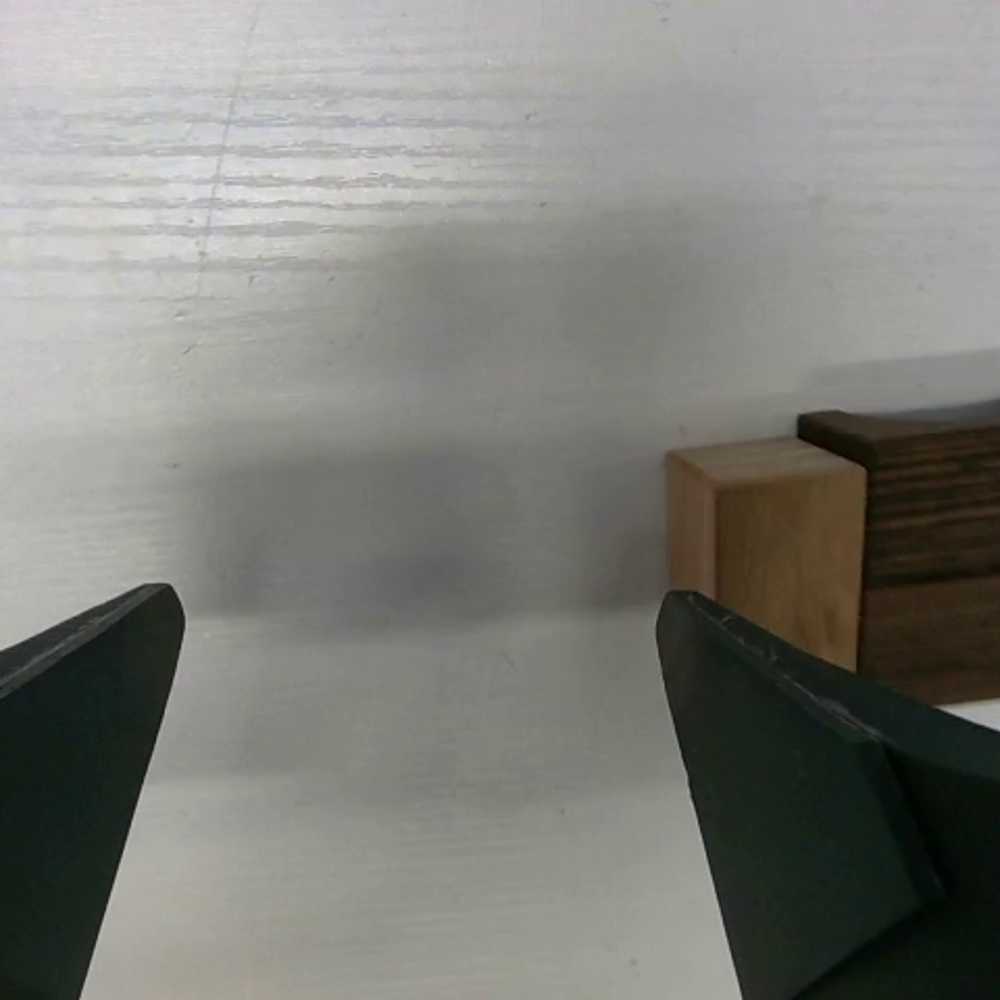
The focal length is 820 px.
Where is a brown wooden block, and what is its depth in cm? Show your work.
Location: (763, 511)
Edge pixels: (669, 545), (861, 555)
Size in the image = √((861 − 669)² + (555 − 545)²) = 192 px
Real size ≈ 3.7 cm
Distance = focal length × real size / size in the image = 820 × 3.7 / 192 = 15.8 cm
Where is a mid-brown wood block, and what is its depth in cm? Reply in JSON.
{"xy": [994, 515], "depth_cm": 15.4}
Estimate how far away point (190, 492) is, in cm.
17.2
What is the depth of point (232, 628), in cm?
18.1
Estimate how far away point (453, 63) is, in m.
0.152
